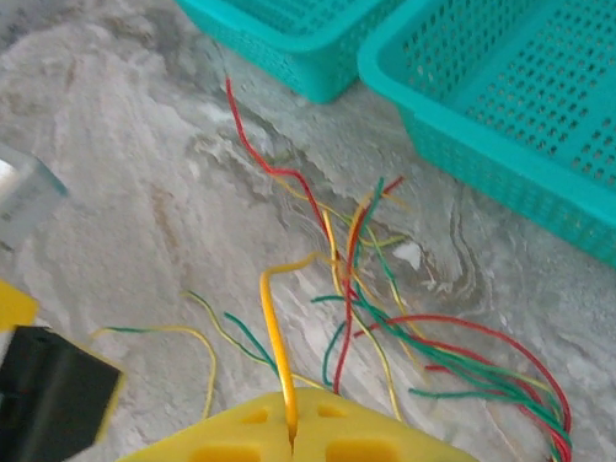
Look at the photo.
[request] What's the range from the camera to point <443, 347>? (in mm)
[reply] 321
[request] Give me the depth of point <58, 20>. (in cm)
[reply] 56.0
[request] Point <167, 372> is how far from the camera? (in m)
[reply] 0.341
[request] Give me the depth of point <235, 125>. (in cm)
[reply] 44.1
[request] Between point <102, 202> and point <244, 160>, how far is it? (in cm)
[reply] 13.3
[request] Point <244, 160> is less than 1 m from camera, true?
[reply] yes
